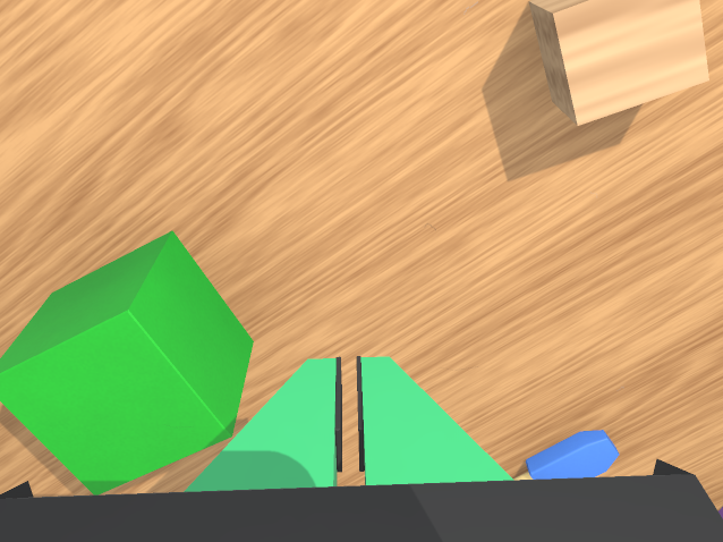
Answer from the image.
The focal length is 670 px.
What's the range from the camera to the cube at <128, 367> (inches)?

Roughly 5.6 inches

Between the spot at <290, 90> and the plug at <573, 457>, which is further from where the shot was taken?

The plug at <573, 457>

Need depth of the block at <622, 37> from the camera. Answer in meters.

Roughly 0.128 meters

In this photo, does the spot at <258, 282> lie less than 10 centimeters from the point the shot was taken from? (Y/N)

N

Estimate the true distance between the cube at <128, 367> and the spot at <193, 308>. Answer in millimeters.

Roughly 24 millimeters

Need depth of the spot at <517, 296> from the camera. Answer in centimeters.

Roughly 17.9 centimeters

